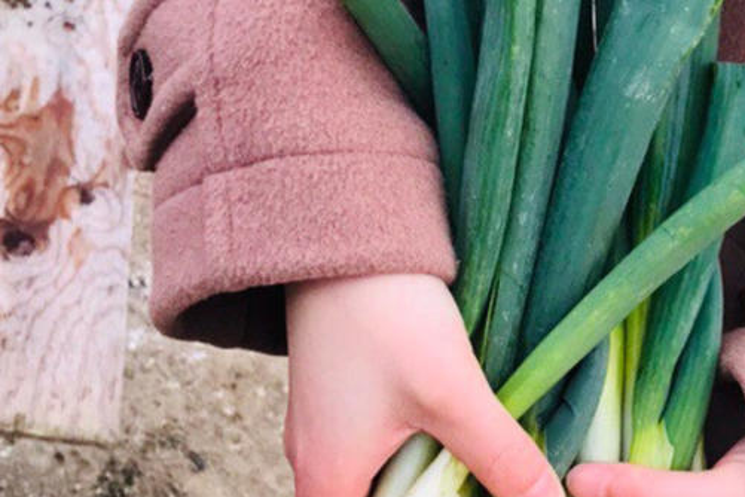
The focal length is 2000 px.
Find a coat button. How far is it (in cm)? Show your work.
Pixel: (140, 84)
Opposite edges: (140, 49), (140, 118)
Apparent size = 118 - 49 = 69 px
Actual size ~ 2.5 cm
Depth = focal length * actual size / apparent size = 2000 * 2.5 / 69 = 72.5 cm
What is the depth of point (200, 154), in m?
0.690
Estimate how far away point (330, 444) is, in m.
0.693
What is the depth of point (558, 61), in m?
0.678
